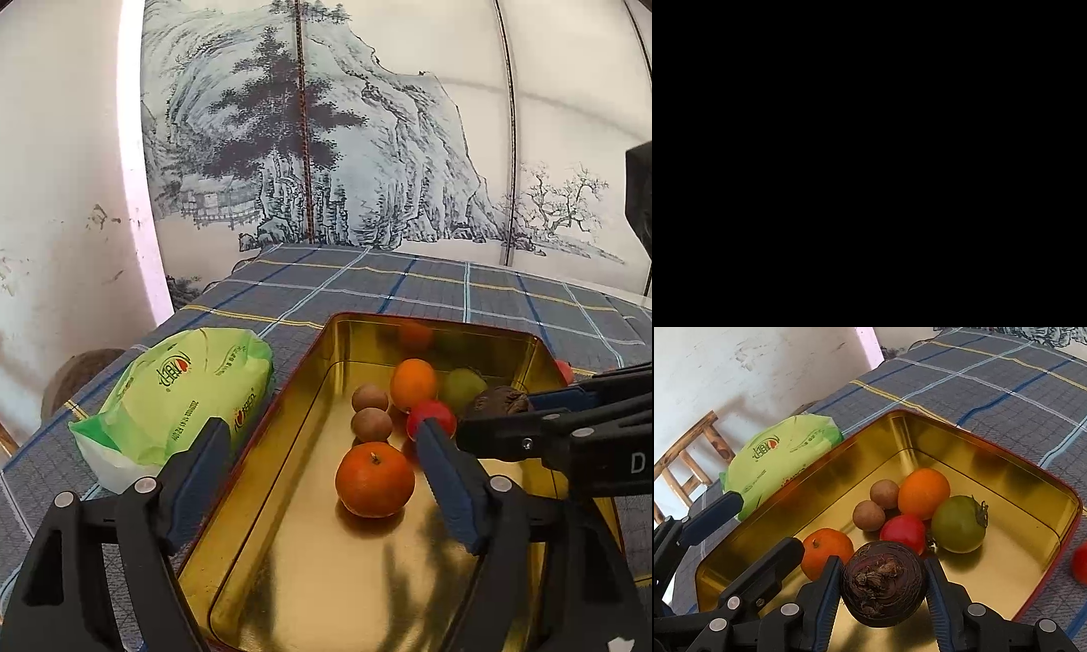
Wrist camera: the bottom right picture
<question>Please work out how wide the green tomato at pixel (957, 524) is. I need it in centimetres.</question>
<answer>About 3.6 centimetres.</answer>
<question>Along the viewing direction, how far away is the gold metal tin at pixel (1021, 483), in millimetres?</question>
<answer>Maybe 149 millimetres.</answer>
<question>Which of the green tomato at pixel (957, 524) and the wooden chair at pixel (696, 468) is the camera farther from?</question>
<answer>the wooden chair</answer>
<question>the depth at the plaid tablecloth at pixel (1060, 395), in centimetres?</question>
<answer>Depth: 24.1 centimetres.</answer>
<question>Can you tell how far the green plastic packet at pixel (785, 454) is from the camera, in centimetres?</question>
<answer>Around 22.4 centimetres.</answer>
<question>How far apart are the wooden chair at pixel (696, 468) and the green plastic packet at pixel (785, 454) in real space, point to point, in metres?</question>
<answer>Estimated: 0.614 metres.</answer>
